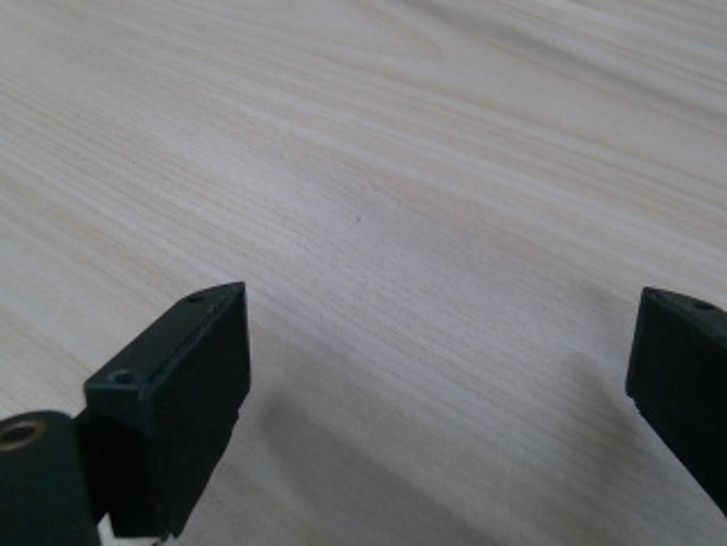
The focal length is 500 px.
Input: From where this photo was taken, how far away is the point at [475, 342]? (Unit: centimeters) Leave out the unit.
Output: 11
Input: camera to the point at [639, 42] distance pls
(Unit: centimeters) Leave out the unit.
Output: 16
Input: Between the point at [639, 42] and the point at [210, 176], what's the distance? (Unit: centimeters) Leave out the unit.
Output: 14
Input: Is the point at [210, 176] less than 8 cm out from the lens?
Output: no
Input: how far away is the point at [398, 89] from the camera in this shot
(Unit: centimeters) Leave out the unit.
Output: 15
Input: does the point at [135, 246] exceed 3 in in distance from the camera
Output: yes
